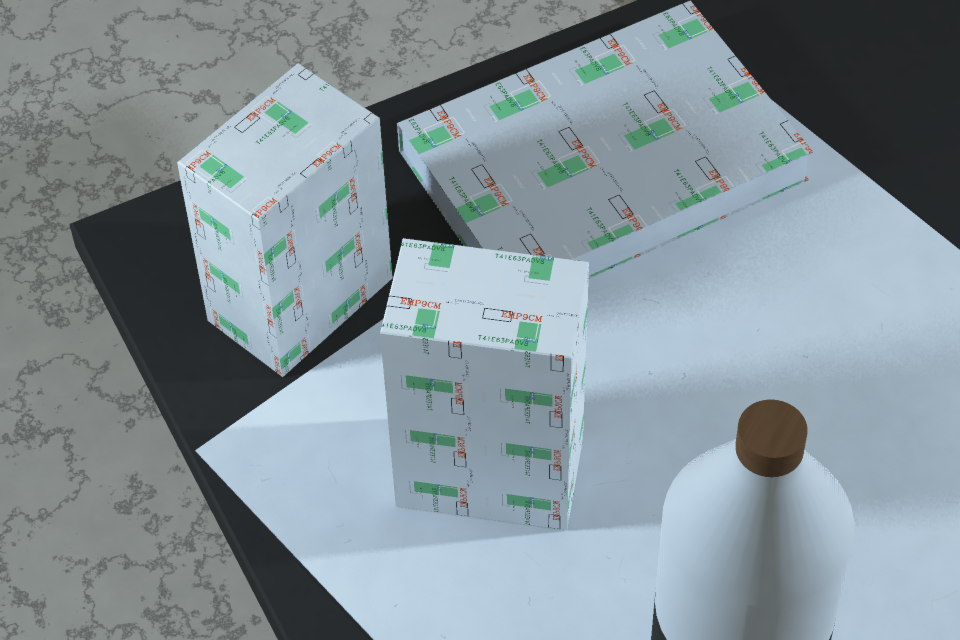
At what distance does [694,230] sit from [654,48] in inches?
5.23

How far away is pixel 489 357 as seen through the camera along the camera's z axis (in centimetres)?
120.6

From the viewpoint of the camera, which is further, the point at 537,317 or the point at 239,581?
the point at 239,581

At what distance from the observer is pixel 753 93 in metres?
1.488

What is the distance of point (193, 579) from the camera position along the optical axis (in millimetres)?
2401

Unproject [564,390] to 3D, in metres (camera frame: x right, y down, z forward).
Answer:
(0.044, 0.037, 1.219)

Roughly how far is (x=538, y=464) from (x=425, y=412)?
0.237 feet

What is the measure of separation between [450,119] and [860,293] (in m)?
0.280

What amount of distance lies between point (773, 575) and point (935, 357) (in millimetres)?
403

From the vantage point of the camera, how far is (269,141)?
1.310 m

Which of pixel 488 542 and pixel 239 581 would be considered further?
pixel 239 581

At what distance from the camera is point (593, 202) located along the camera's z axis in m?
1.439

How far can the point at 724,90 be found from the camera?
58.67 inches

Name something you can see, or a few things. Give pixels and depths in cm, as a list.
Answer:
- bottle [753, 538]: 102.9 cm

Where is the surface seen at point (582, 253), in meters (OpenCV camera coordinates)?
(0.062, -0.040, 1.416)

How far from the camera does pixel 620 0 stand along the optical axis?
286.3cm

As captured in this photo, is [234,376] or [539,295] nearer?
[539,295]

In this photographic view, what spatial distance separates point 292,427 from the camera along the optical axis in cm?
138.0
